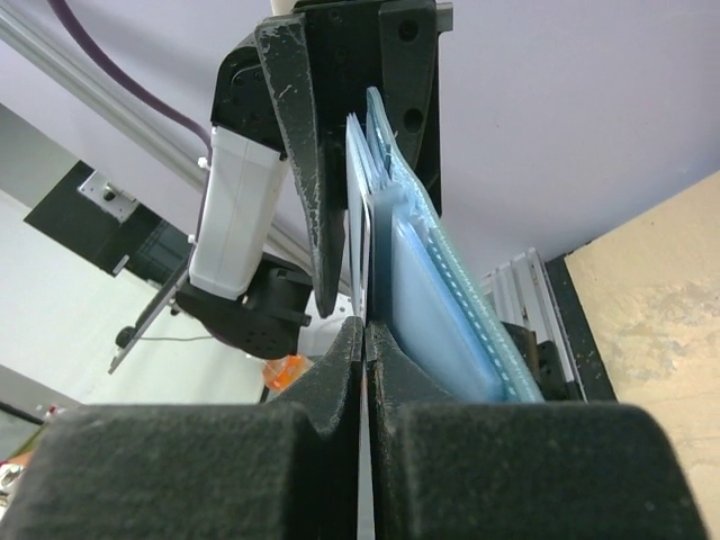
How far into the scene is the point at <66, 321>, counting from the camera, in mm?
2421 millimeters from the camera.
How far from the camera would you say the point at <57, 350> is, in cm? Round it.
It's 232 centimeters away.
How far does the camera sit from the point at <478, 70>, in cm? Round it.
That's 56 centimeters.
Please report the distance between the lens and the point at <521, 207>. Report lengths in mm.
I'd estimate 686 millimeters.
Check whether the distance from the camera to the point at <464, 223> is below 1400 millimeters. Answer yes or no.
yes
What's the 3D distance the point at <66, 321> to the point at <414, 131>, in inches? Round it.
They're about 111 inches apart.
